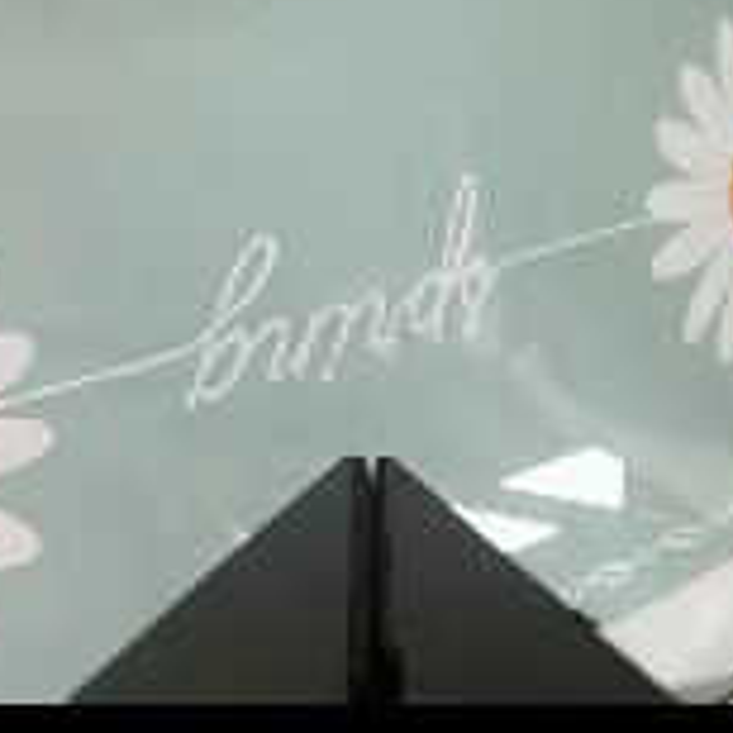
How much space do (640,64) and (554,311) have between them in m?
0.08

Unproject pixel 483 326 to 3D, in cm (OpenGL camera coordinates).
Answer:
(3.3, 1.1, -32.1)

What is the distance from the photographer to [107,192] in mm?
250

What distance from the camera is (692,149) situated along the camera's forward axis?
357 mm

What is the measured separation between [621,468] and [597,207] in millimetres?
87

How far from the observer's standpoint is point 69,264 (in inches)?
9.77

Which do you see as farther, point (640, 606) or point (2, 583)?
point (640, 606)

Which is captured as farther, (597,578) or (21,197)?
(597,578)

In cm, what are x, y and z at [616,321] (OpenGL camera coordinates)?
(7.7, 1.4, -35.2)

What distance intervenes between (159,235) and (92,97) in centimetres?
3.4

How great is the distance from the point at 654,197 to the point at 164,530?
0.596 ft

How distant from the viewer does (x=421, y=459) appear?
1.038 ft

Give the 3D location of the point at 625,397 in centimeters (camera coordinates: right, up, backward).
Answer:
(8.2, -1.0, -36.2)

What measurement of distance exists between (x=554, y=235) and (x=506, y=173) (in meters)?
0.03

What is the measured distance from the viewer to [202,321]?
269 millimetres

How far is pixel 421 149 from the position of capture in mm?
297

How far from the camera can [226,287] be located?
272 millimetres

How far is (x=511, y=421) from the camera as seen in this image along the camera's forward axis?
0.34m

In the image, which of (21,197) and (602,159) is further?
(602,159)

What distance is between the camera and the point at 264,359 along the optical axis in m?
0.28

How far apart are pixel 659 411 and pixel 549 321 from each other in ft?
0.21
